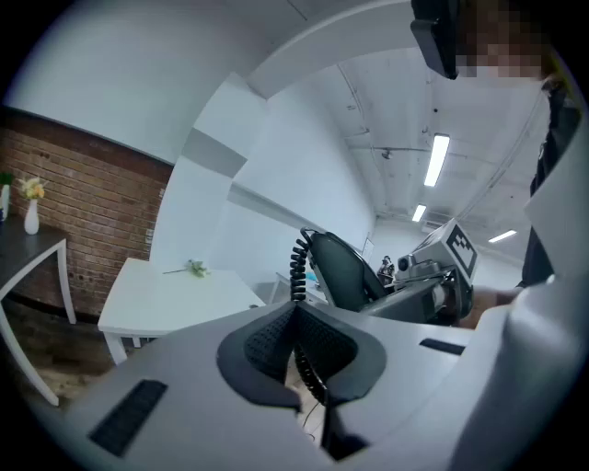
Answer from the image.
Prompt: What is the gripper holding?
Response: The gripper doesn't appear to be holding anything.

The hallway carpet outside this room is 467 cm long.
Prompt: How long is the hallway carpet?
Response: 467 cm

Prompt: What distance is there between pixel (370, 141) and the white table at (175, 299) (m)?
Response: 2.84m

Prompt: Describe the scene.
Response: This is a wide fisheye view of a bright indoor room with white walls and a brick section on the left. A white table has a flower with a green stem lying on it, and a darker table nearby holds a white vase of yellow and orange flowers. Robotic-looking equipment with a coiled black cable is in the middle, and a person is partly visible at the upper right.

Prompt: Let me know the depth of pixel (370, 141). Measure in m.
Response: 1.79m

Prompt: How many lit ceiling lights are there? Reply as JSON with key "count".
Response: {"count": 3}

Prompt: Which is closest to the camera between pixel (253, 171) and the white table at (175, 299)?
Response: The white table at (175, 299)

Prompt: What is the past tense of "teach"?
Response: The past tense of "teach" is "taught".

